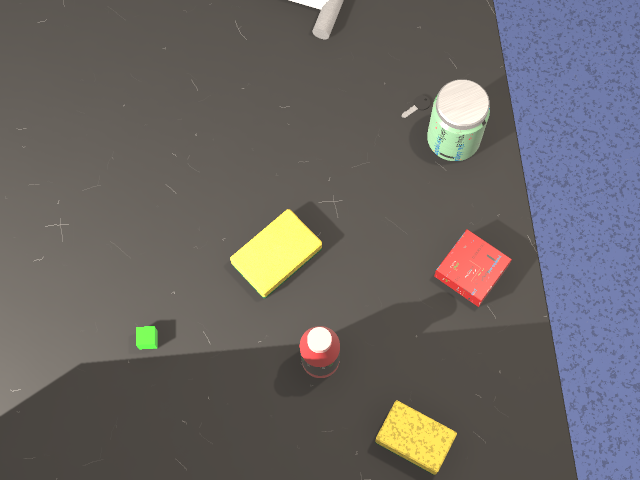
the block @ (146, 337) camera range: 1.27 meters
farther from camera (the key @ (418, 105) vs the bottle @ (320, 351)): The key
dist the box @ (472, 267) to the key @ (418, 105): 0.27 meters
true distance the block @ (146, 337) to the point at (539, 233): 1.13 meters
estimated depth of the box @ (472, 267): 1.30 meters
depth to the point at (539, 233): 2.14 meters
the point at (404, 450) distance from the bottle @ (320, 351): 0.17 meters
